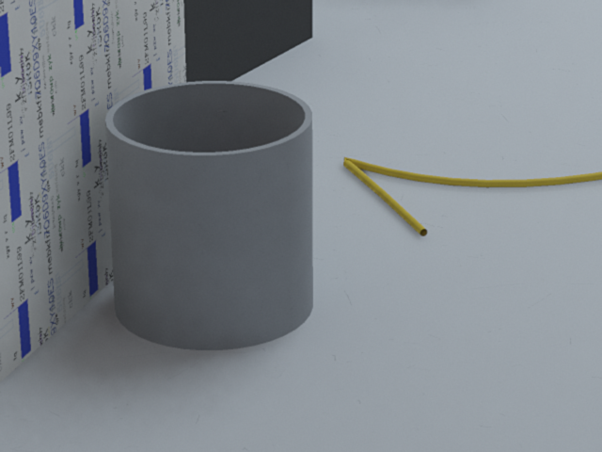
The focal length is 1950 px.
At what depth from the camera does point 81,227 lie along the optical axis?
82.4 cm

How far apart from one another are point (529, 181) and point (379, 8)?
0.957 ft

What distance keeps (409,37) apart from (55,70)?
419 millimetres

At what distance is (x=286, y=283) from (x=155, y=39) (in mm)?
137

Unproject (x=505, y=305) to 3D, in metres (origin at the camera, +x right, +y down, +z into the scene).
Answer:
(0.088, 0.034, 0.838)

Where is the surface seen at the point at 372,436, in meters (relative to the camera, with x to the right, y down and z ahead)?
(0.027, 0.080, 0.738)

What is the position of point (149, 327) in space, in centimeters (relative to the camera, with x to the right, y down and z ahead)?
(-6.3, 4.2, 80.7)

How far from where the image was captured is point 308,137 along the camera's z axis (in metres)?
0.80

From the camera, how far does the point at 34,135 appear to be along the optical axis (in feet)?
2.54

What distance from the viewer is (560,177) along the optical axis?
95.7 centimetres

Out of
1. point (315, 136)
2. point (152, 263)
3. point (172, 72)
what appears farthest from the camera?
point (315, 136)

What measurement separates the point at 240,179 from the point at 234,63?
1.085 ft

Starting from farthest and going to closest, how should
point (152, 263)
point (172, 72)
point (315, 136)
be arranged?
point (315, 136) > point (172, 72) > point (152, 263)

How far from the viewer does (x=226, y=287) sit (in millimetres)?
791

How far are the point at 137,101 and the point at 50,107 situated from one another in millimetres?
56

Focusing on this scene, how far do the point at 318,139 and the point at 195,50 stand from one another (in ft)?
0.31

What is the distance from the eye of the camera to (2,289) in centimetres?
76.7

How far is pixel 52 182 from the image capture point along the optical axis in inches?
31.23

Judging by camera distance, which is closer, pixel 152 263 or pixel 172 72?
pixel 152 263

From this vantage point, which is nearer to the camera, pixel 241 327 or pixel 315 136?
pixel 241 327

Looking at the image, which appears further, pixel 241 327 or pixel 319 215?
pixel 319 215

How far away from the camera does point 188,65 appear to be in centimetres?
105.5

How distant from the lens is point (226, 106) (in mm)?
845
